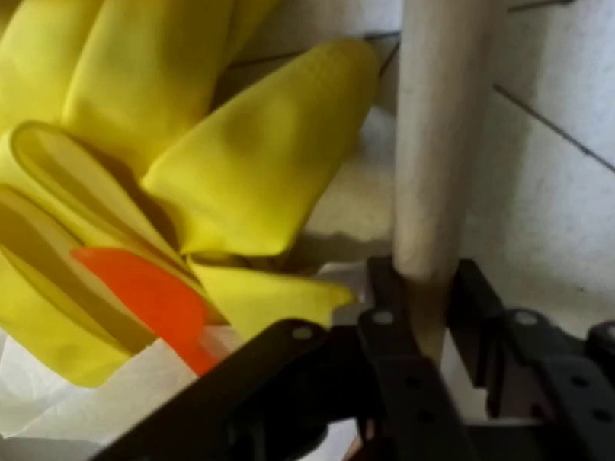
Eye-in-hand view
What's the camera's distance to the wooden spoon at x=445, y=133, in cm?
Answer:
Approximately 12.7 cm
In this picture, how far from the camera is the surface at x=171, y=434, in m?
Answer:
Approximately 0.090 m
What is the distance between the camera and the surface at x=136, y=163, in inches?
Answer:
Approximately 5.7 in
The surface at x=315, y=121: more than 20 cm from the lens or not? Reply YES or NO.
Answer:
NO
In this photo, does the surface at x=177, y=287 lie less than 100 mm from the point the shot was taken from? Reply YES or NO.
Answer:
NO
